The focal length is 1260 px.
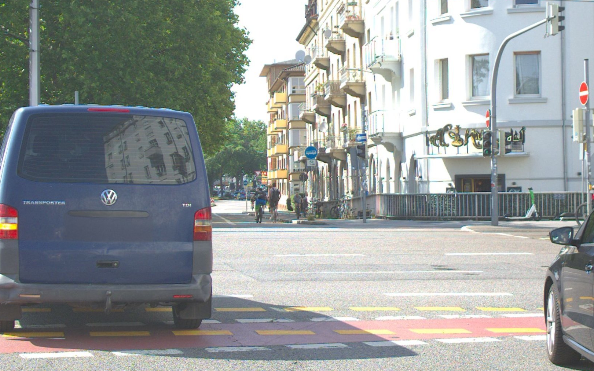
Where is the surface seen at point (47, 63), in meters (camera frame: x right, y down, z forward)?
(-8.84, -4.29, 44.44)

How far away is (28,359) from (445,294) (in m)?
6.72

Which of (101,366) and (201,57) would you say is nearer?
(101,366)

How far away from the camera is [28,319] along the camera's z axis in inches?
397

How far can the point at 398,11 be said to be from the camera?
201 feet

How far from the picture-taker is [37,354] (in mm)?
9566

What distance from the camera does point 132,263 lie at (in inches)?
387

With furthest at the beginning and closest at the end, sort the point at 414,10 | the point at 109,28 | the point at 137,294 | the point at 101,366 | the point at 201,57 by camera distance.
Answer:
the point at 414,10 > the point at 201,57 > the point at 109,28 > the point at 137,294 > the point at 101,366

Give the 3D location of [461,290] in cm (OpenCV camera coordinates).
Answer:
(201, 127, 1534)

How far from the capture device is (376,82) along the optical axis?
6988 cm

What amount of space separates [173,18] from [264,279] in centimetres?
3186

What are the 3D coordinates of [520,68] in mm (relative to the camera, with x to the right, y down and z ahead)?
(8532, -4444, 47864)

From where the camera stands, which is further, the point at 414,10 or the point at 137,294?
the point at 414,10

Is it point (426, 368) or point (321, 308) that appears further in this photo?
point (321, 308)

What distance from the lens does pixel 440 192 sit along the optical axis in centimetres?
4561

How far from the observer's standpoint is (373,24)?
2765 inches

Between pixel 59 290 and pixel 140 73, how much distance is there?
34999mm

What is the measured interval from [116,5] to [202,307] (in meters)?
35.7

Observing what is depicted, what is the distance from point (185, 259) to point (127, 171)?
0.84m

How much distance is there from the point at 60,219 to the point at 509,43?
131 ft

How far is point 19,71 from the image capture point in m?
45.0

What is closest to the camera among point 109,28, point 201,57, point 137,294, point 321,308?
point 137,294

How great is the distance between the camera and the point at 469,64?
1934 inches
